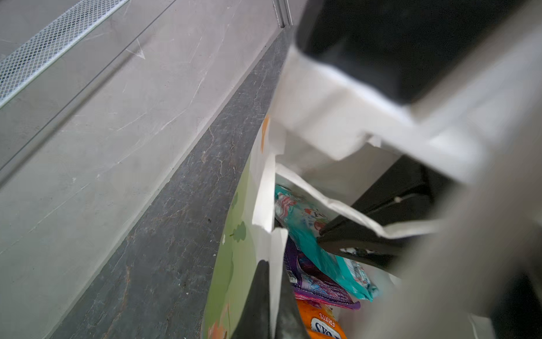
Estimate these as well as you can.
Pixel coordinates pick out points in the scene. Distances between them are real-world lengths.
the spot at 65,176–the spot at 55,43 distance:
22.7 centimetres.
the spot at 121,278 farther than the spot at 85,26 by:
17.0 centimetres.
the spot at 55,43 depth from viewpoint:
24.1 centimetres.
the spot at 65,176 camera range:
36.1 centimetres.
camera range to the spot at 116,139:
40.4 centimetres.
